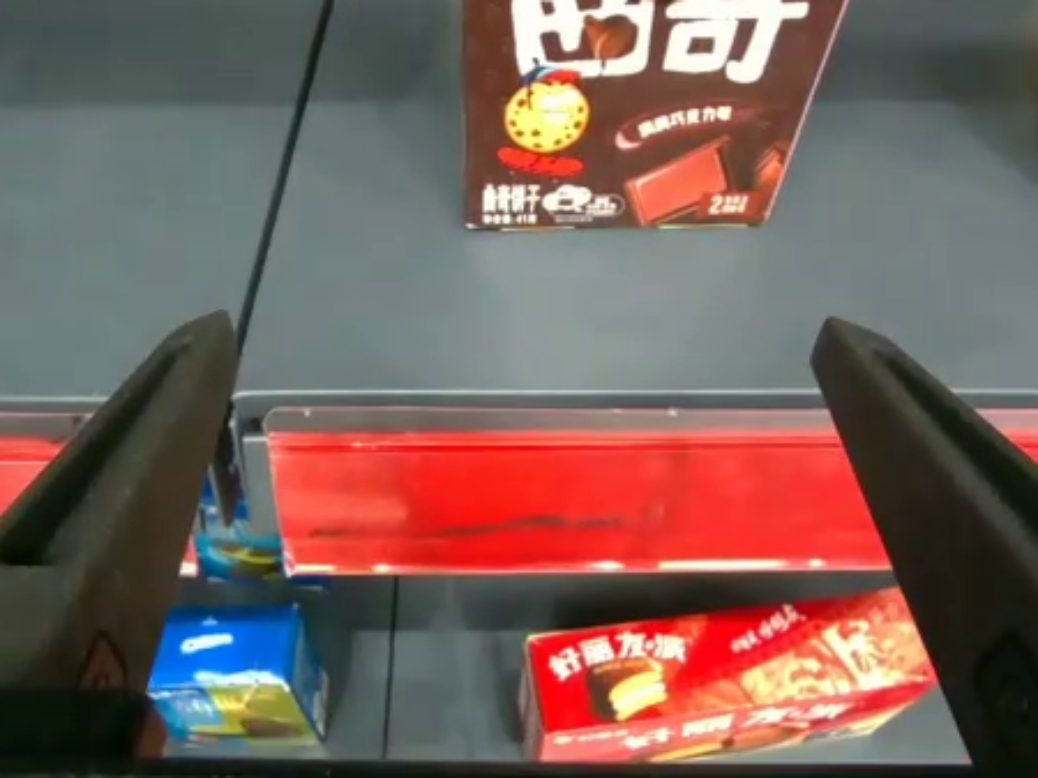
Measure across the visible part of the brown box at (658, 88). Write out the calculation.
Actual size: about 9.0 cm
Opposite edges: (464, 88), (815, 88)
Apparent size = 815 - 464 = 351 px
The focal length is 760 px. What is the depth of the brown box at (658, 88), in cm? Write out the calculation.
Distance = focal length * actual size / apparent size = 760 * 9.0 / 351 = 19.5 cm
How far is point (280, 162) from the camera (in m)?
0.251
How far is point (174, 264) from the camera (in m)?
0.222
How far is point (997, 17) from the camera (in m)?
0.303
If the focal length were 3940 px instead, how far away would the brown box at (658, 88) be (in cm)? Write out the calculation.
Distance = focal length * actual size / apparent size = 3940 * 9.0 / 351 = 101.0 cm
